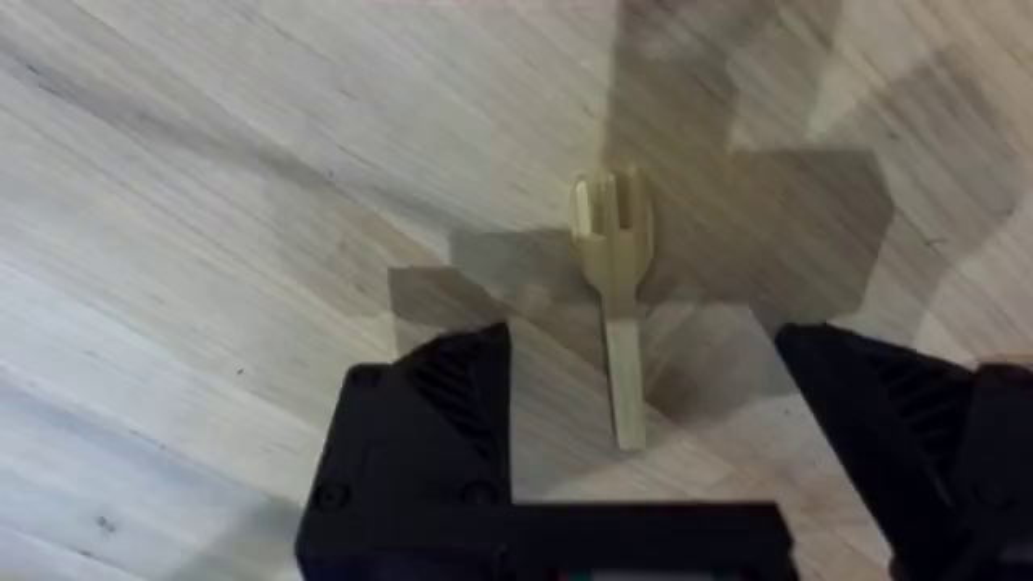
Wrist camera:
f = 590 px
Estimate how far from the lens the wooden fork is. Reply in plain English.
The wooden fork sits about 18.2 centimetres away.
